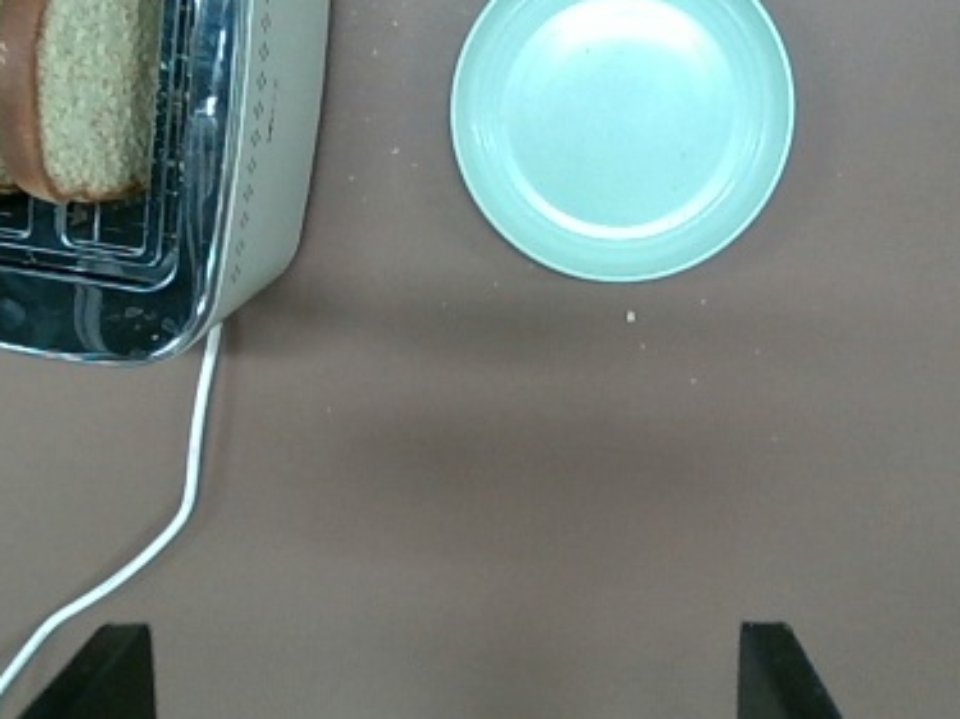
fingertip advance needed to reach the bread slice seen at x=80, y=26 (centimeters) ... 24.2
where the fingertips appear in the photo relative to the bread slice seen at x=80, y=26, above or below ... below
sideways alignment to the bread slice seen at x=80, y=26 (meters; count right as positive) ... -0.162
